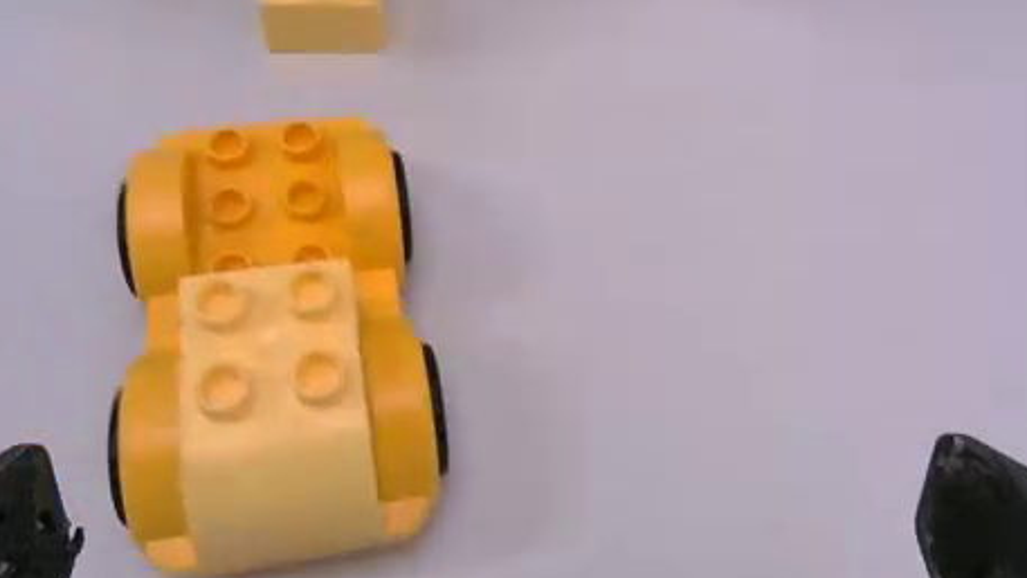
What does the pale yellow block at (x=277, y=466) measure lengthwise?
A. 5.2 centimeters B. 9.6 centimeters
A
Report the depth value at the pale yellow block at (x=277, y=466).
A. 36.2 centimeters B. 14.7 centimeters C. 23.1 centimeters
B
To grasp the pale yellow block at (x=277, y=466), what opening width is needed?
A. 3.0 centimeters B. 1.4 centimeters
A
